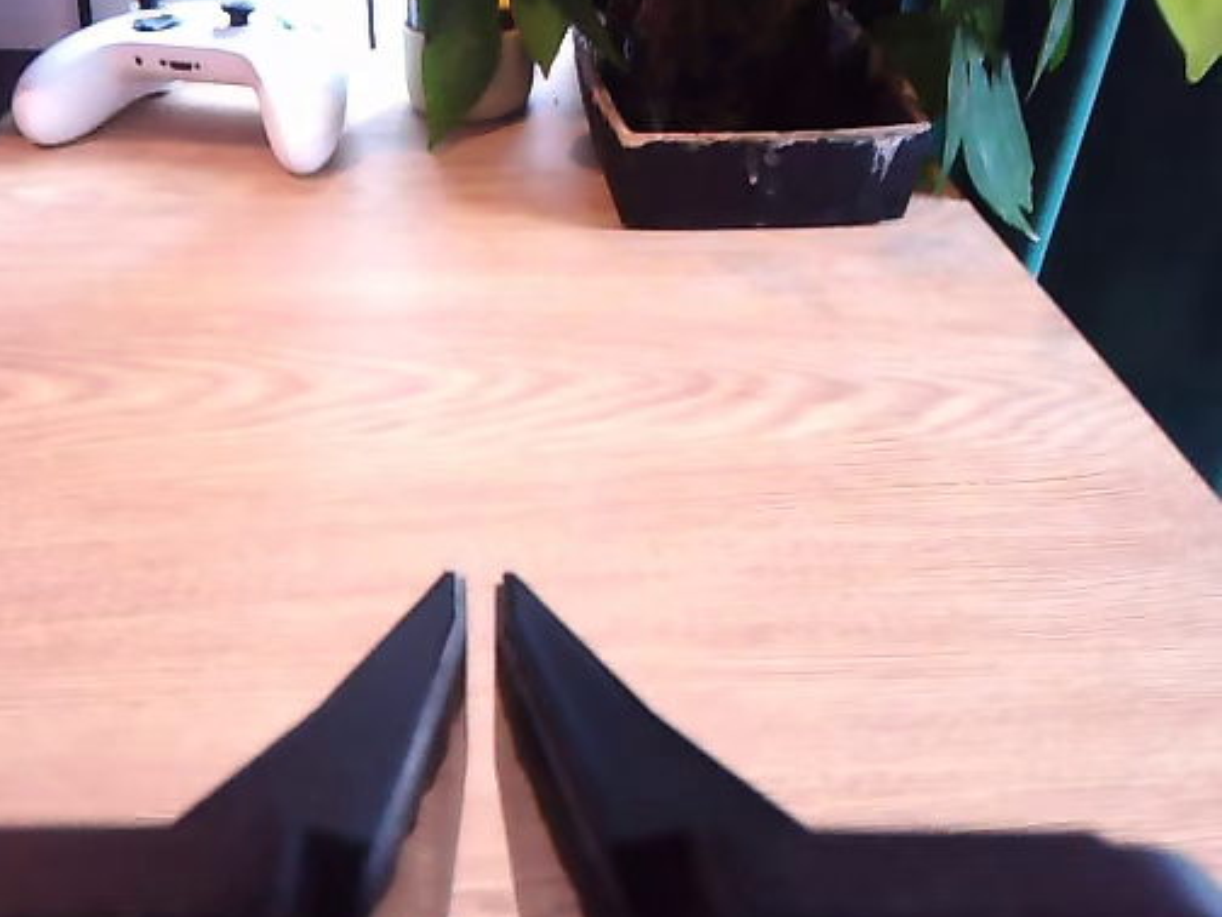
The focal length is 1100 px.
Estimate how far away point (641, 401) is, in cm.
35.4
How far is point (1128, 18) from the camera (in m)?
0.509
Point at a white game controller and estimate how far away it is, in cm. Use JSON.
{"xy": [103, 66], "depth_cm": 51.7}
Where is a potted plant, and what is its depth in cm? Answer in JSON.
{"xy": [745, 103], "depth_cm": 49.7}
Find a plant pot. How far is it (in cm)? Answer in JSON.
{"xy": [675, 180], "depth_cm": 43.2}
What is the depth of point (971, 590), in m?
0.286
